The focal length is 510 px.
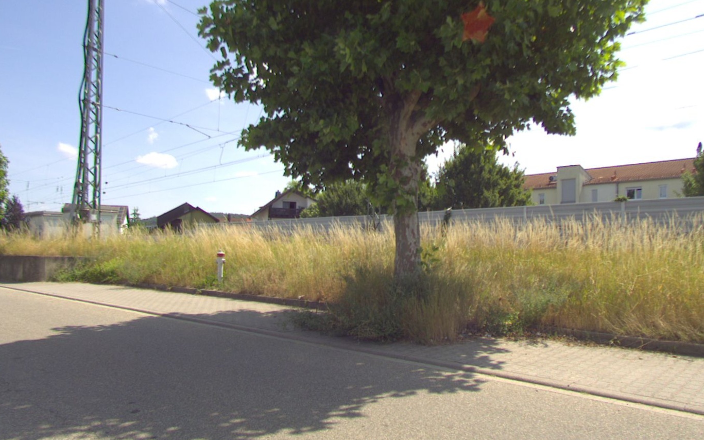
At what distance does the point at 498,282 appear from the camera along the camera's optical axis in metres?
9.00

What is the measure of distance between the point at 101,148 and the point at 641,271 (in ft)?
67.8

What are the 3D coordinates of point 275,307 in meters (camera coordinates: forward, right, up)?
(11.85, -1.78, -1.96)

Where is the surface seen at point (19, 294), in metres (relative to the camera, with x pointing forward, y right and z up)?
(15.77, -10.15, -2.21)

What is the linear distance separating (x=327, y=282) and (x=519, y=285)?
4.39m

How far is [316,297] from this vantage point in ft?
37.0

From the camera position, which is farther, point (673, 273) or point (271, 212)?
point (271, 212)

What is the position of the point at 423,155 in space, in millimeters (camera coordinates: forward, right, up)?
(9294, 1282, 1125)

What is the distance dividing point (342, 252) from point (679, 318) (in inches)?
303

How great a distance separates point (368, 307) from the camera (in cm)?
788

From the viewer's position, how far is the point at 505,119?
8.36 m

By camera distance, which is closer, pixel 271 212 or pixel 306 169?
pixel 306 169

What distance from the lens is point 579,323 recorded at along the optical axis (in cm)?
763

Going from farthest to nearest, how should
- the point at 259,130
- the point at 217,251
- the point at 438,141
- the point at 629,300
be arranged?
the point at 217,251
the point at 438,141
the point at 259,130
the point at 629,300

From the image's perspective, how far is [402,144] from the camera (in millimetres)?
8834

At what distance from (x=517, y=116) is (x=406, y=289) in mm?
3211

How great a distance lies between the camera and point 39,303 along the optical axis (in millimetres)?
13555

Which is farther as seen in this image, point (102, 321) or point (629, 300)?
point (102, 321)

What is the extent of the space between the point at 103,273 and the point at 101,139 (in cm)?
688

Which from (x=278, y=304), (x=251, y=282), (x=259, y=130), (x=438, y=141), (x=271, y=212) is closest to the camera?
(x=259, y=130)

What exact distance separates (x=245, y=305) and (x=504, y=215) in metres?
20.1

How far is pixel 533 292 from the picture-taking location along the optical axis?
806cm

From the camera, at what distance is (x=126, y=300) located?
550 inches
